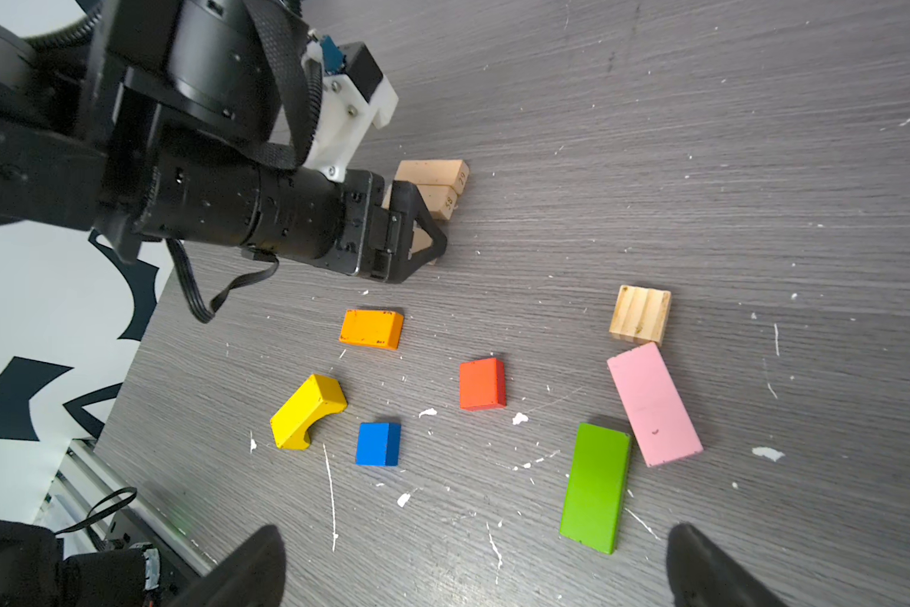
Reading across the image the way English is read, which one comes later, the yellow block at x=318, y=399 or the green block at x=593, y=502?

the green block

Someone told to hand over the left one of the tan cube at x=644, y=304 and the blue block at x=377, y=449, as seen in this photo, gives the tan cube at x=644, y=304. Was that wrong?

yes

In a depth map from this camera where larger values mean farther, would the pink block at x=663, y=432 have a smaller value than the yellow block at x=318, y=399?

yes

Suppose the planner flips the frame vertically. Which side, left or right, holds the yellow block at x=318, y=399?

left

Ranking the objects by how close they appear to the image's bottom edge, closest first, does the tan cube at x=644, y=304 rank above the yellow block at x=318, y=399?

no

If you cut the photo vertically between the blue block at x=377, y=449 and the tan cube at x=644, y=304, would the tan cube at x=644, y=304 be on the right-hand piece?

yes

